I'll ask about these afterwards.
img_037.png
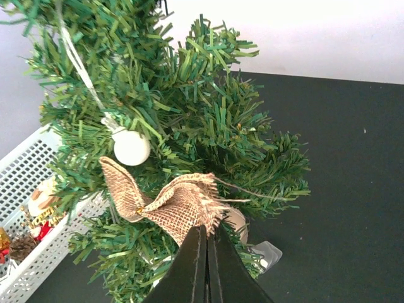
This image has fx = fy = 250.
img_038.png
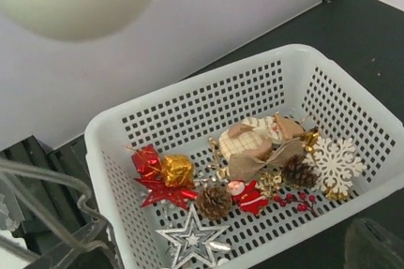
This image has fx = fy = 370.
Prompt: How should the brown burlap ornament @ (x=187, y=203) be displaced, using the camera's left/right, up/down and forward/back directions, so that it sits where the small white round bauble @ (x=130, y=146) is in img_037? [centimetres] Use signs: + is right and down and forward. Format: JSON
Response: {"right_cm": -2.8, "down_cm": -2.3, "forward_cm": 2.0}

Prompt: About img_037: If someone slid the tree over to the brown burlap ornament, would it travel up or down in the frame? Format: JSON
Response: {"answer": "down"}

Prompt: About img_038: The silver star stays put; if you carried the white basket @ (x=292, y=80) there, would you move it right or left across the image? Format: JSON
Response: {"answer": "left"}

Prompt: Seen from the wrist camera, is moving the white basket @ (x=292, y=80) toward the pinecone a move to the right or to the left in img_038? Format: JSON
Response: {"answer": "left"}

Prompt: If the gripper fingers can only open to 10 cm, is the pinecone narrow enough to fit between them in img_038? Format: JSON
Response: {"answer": true}

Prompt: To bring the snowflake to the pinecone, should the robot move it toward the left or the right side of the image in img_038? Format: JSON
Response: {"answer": "left"}

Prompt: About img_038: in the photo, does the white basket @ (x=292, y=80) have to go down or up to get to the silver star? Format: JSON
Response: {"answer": "down"}

